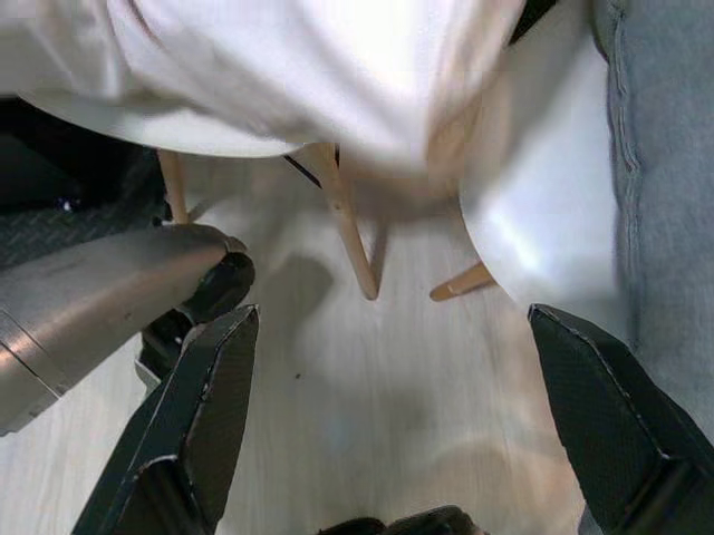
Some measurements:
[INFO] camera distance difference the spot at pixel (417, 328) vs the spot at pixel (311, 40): 473 mm
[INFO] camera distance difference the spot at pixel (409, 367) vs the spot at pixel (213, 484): 578 mm
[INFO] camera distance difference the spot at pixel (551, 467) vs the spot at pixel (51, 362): 294 mm
